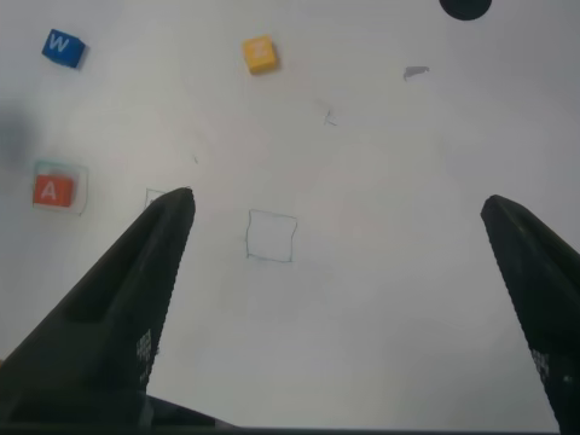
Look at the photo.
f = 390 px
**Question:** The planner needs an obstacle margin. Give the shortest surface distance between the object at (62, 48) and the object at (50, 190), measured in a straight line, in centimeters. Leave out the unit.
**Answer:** 11.7

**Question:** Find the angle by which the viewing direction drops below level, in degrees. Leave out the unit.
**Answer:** 85

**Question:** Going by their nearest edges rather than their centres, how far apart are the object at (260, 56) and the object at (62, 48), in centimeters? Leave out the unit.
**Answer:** 17.2

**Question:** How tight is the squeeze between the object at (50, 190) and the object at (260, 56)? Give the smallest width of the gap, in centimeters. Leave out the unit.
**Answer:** 21.6

